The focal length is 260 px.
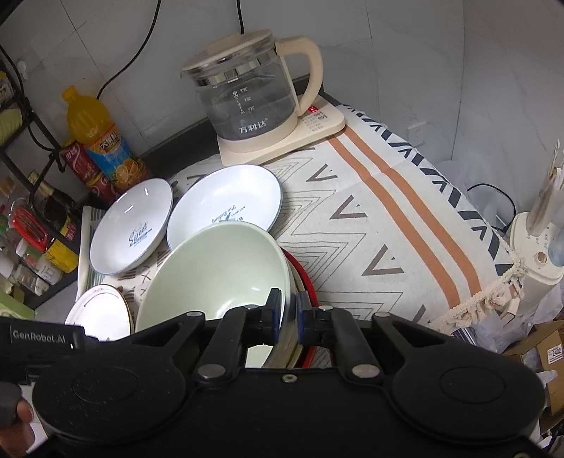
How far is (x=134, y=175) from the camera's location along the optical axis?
464 mm

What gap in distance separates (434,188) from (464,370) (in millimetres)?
316

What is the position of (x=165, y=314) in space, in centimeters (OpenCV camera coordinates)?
(-10.5, 7.0, 19.9)

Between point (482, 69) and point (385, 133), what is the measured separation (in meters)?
0.600

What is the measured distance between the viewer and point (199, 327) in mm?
84

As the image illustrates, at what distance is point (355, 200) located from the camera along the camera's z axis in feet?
1.098

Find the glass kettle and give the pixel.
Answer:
(247,95)

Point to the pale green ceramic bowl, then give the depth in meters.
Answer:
(219,278), 0.222 meters

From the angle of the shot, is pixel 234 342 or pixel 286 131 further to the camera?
pixel 286 131

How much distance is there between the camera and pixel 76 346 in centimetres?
10.2

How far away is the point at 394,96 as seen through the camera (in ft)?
2.131

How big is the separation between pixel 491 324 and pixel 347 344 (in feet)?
2.429

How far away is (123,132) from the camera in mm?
466

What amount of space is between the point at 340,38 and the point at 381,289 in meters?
0.556

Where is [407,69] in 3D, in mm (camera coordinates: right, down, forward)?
(337, -465, 589)

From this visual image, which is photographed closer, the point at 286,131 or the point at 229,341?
the point at 229,341

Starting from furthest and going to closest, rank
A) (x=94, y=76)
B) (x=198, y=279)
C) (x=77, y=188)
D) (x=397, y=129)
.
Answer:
(x=397, y=129)
(x=77, y=188)
(x=94, y=76)
(x=198, y=279)

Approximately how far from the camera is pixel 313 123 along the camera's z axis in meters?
0.427

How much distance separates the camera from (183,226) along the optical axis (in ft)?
1.223
